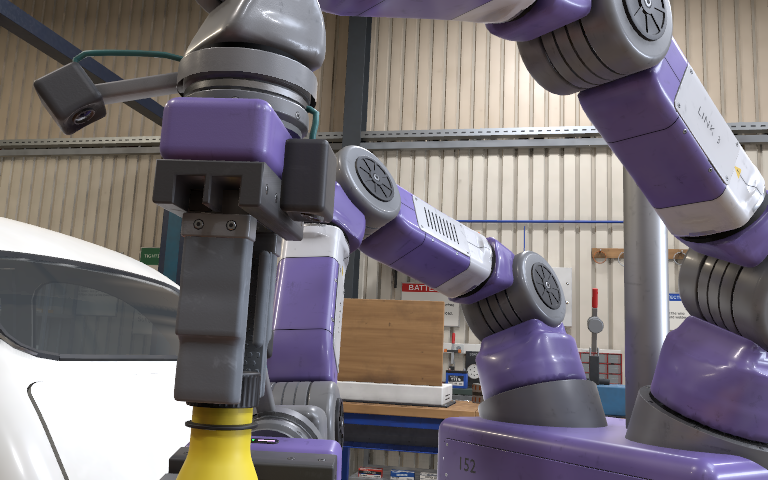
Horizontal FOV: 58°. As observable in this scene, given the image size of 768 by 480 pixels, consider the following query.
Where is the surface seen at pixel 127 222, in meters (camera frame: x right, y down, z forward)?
(-2.393, -0.163, 6.489)

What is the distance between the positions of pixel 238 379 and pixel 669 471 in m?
0.459

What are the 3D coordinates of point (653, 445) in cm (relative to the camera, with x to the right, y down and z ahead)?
(26.1, 19.9, 67.5)

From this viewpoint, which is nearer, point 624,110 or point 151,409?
point 624,110

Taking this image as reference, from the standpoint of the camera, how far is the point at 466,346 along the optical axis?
5619mm

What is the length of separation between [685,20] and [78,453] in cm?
586.0

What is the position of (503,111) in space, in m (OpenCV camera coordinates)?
(1.018, -1.095, 5.927)

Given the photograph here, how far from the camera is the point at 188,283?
0.311 m

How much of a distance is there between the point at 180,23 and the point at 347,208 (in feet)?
21.841

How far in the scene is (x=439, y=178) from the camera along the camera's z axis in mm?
5950

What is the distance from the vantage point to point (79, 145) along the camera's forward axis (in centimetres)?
667.8

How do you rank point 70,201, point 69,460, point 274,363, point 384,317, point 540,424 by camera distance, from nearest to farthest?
point 274,363
point 540,424
point 69,460
point 384,317
point 70,201

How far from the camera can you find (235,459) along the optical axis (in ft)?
1.041

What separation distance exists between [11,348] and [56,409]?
5.92 inches

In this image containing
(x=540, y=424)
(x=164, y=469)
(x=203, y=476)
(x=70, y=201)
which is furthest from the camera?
(x=70, y=201)

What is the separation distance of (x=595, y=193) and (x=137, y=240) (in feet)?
13.431

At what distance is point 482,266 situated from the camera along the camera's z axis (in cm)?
86.9

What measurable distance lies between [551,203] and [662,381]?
5154mm

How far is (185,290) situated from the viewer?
311mm

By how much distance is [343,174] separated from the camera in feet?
2.360

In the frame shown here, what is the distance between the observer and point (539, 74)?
0.560 m

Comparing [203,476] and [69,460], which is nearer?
[203,476]

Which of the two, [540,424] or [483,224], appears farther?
[483,224]
